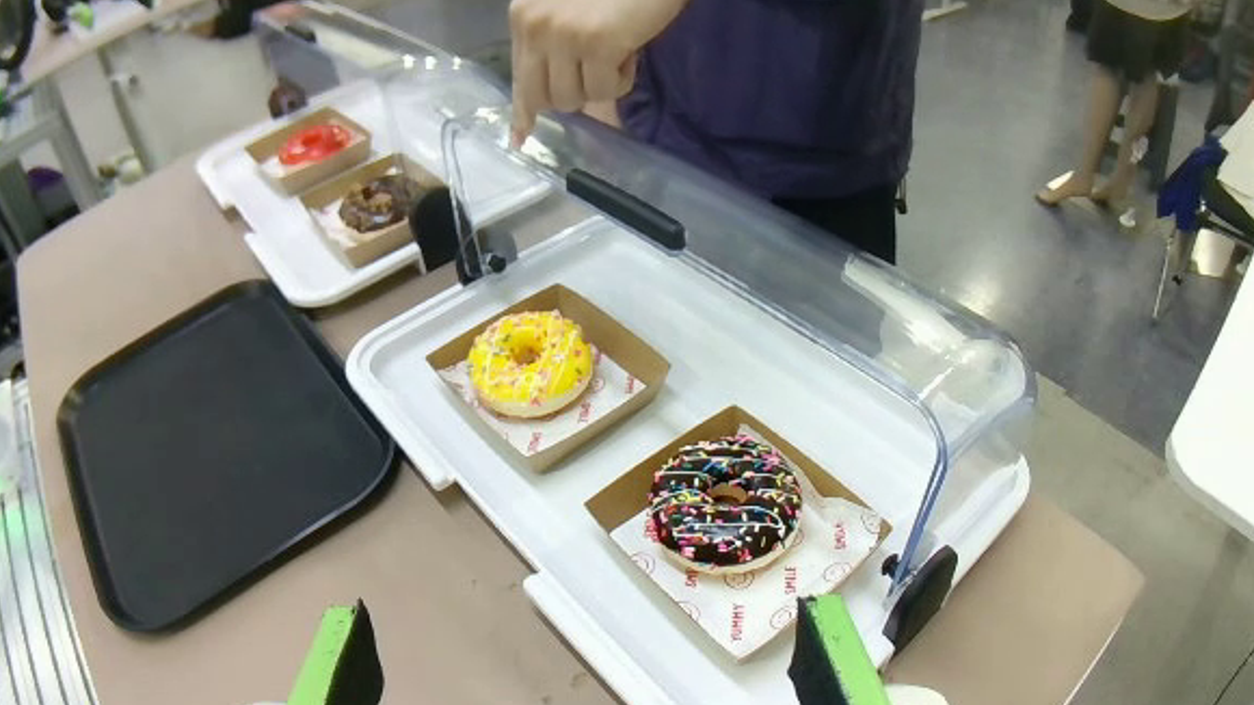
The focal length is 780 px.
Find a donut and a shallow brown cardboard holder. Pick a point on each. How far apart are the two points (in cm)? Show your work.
Donut: pixel (727, 496), depth ≈ 46.0 cm
Shallow brown cardboard holder: pixel (597, 323), depth ≈ 60.6 cm
Offset across the image ≈ 14.0 cm
Depth offset = 60.6 - 46.0 = 14.6 cm
Straight-line distance = sqrt(offset across the image^2 + depth offset^2) = sqrt(14.0^2 + 14.6^2) = 20.2 cm
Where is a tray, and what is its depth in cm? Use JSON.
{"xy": [217, 442], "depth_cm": 57.6}
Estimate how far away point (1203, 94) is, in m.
2.809
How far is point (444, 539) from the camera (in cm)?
50.1
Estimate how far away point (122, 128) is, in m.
2.681
